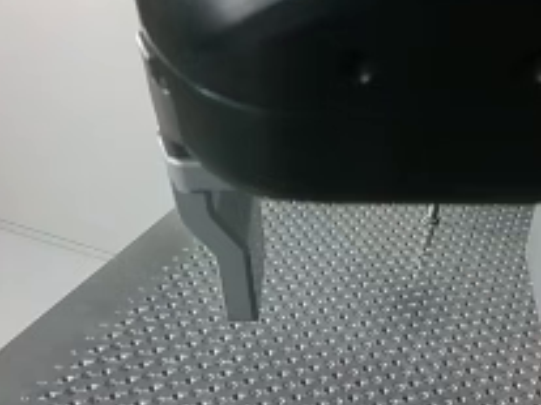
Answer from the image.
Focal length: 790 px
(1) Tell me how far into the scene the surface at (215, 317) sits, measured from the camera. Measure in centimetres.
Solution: 68.2 centimetres
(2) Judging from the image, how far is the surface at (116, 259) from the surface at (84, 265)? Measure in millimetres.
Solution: 1350 millimetres
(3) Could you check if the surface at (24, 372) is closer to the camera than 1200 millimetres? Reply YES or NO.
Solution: YES
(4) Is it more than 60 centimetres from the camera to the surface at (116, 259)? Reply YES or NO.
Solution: YES
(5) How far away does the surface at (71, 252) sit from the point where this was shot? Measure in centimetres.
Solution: 207.7 centimetres
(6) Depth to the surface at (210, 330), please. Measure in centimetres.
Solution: 66.6 centimetres
